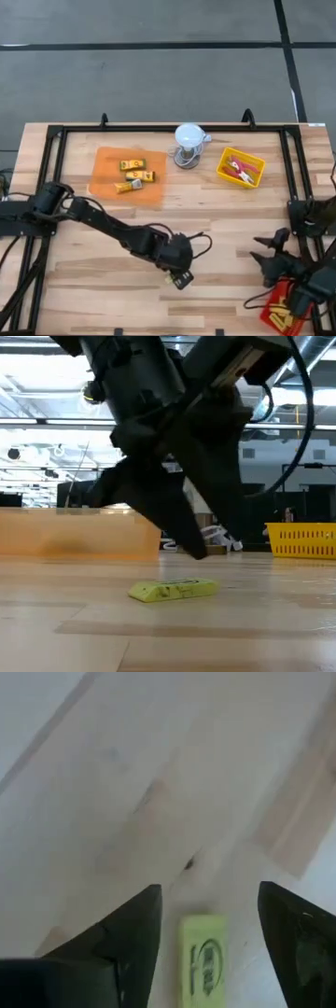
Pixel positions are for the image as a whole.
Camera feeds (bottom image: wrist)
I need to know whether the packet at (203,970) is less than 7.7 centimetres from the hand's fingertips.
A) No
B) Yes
B
